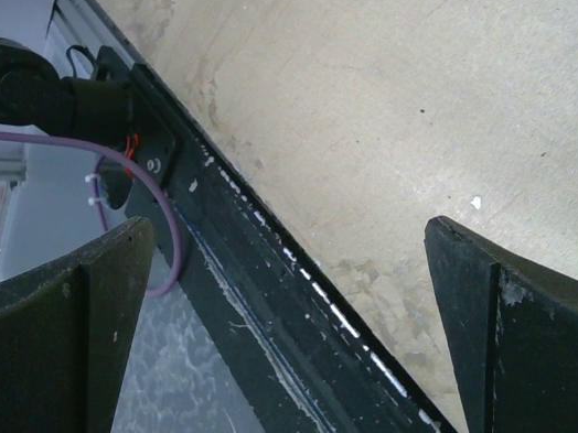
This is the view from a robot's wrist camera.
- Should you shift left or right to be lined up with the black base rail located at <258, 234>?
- Left
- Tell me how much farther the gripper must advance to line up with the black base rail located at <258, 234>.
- Approximately 3.9 in
